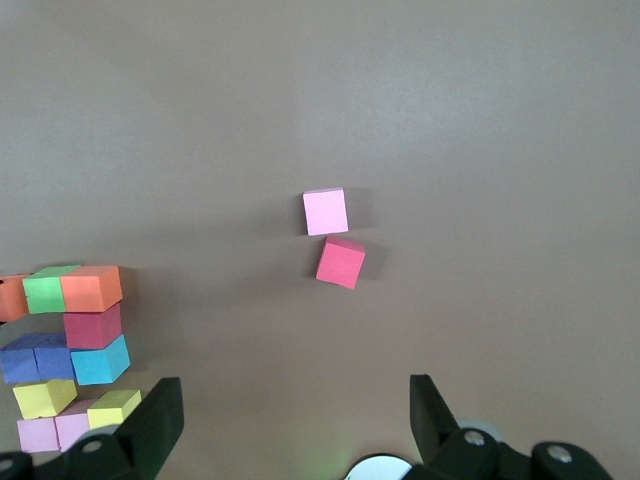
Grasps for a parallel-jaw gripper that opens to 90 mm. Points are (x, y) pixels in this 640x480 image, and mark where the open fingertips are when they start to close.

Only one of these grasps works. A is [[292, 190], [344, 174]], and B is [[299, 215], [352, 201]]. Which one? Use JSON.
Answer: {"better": "B", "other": "slips"}

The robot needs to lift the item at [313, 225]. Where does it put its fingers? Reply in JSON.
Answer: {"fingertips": [[300, 212], [351, 207]]}

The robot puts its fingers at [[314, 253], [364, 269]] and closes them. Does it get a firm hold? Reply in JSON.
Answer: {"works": true}

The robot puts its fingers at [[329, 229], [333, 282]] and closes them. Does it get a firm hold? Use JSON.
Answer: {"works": false, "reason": "blocked"}

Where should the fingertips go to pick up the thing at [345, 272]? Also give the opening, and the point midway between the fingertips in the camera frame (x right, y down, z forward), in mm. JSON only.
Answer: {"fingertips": [[315, 252], [364, 267]], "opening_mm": 81, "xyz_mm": [28, 30, 611]}

